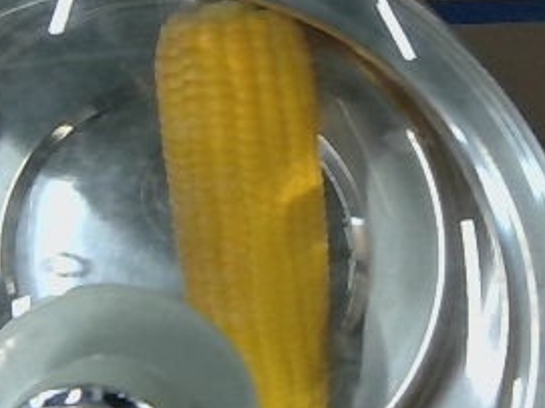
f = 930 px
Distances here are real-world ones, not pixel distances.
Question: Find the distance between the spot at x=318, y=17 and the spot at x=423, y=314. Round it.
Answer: Around 14 centimeters.

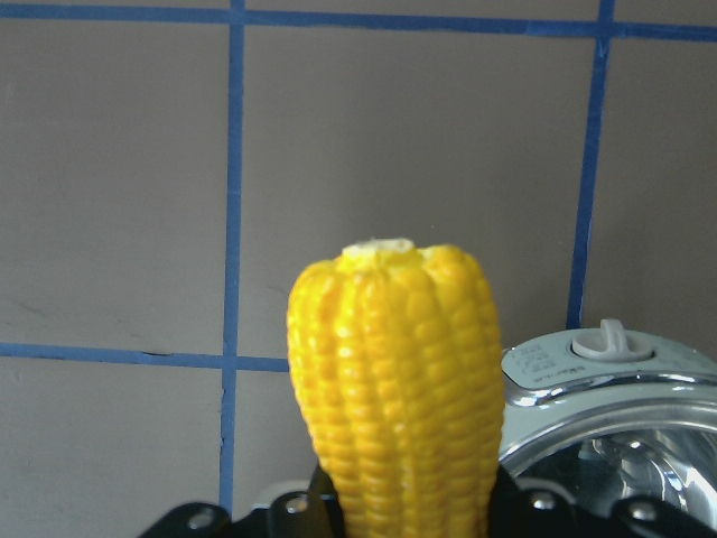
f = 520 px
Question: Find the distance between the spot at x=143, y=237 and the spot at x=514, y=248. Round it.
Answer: Around 26 centimeters.

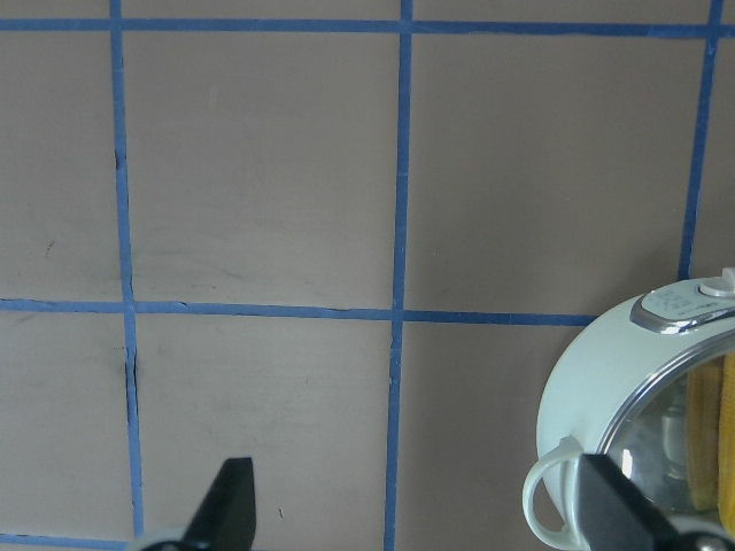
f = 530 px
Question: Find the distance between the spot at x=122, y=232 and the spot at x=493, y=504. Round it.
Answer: Around 41 centimeters.

